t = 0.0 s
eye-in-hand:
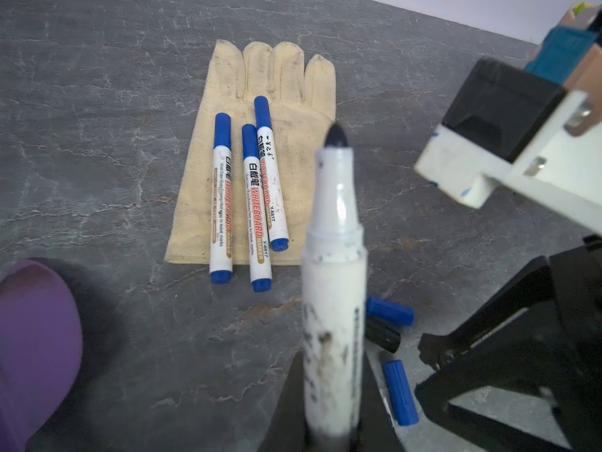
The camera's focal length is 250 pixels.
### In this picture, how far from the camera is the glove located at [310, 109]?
The glove located at [310, 109] lies at roughly 26.2 centimetres from the camera.

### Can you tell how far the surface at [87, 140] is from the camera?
From the lens, the surface at [87, 140] is about 21.9 centimetres away.

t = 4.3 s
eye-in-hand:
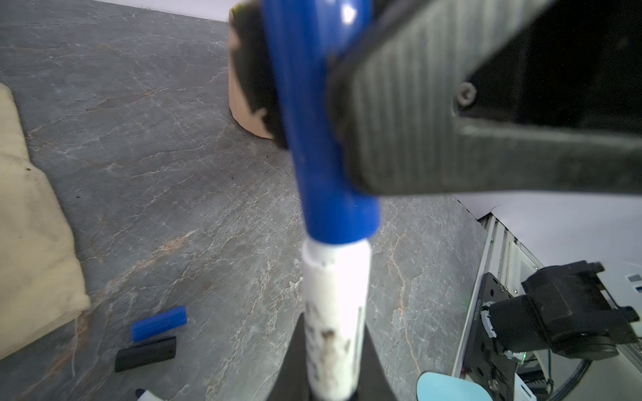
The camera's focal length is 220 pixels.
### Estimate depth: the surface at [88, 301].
As far as I can tell, the surface at [88, 301] is 16.3 centimetres from the camera.

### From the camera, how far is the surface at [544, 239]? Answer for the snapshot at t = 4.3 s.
The estimated depth of the surface at [544, 239] from the camera is 54.4 centimetres.

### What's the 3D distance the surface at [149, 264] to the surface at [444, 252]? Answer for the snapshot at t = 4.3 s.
The estimated distance from the surface at [444, 252] to the surface at [149, 264] is 42.0 centimetres.

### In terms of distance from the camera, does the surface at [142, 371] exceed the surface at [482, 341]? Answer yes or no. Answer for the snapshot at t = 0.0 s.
yes

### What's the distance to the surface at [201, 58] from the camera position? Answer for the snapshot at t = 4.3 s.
The camera is separated from the surface at [201, 58] by 38.7 centimetres.

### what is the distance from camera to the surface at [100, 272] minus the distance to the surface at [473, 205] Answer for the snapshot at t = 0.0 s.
Depth-wise, the surface at [100, 272] exceeds the surface at [473, 205] by 9.0 centimetres.

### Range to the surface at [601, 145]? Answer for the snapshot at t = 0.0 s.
In camera coordinates, the surface at [601, 145] has a depth of 6.9 centimetres.

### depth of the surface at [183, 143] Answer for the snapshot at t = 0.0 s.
The surface at [183, 143] is at a depth of 23.1 centimetres.

